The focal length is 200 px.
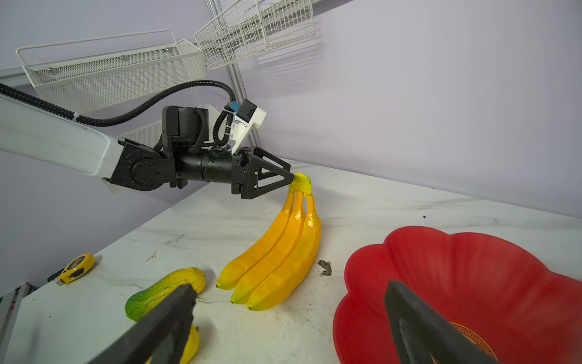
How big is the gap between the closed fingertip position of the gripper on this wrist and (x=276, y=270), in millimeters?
214

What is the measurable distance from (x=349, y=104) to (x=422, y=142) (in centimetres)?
18.1

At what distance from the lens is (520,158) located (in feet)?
1.114

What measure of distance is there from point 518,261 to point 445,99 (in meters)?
0.262

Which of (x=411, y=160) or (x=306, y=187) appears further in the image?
(x=411, y=160)

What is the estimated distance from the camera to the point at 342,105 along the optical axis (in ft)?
1.706

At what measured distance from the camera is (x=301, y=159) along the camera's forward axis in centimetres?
72.3

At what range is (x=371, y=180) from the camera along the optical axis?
0.503 metres

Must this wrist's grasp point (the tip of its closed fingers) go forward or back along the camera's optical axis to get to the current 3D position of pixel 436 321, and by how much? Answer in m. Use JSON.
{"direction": "back", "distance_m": 0.029}

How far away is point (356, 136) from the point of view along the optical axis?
21.04 inches

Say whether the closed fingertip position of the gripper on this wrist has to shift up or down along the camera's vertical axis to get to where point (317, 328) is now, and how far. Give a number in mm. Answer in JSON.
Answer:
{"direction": "down", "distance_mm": 137}

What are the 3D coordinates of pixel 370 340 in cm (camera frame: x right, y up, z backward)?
(9.3, -17.2, -22.7)

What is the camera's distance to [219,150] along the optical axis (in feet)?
1.186

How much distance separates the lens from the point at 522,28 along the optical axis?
27.9 centimetres

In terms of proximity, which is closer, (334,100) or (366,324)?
(366,324)

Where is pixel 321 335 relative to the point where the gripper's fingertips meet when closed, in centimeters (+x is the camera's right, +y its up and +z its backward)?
(4.5, -14.0, -16.6)

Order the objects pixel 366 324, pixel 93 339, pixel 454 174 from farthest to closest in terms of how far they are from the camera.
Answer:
pixel 454 174 → pixel 93 339 → pixel 366 324

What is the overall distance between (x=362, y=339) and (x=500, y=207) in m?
0.335

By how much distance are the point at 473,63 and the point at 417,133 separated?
13.7 centimetres

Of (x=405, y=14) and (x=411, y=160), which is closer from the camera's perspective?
(x=405, y=14)

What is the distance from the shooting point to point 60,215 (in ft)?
1.667

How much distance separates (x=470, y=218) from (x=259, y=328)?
0.379m

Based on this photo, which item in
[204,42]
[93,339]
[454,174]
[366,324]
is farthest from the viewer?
[204,42]

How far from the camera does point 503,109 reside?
0.327 meters

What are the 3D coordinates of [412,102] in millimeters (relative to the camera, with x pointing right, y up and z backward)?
(251, 138, -409)

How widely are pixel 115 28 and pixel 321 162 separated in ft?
2.115

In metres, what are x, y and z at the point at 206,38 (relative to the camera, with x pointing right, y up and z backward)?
(-0.234, 0.372, -0.592)
